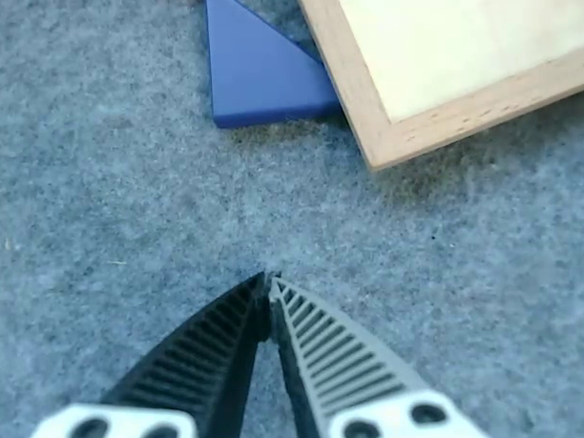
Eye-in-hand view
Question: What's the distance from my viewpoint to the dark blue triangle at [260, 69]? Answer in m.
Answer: Roughly 0.129 meters

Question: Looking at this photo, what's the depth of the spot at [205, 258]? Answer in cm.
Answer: Roughly 14.0 centimeters

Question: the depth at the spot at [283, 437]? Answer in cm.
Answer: Roughly 12.8 centimeters

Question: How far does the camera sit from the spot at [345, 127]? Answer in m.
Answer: Roughly 0.134 meters

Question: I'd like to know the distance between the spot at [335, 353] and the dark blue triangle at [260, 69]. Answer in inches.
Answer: Roughly 3.3 inches

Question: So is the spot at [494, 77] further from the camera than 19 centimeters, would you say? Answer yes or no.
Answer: No

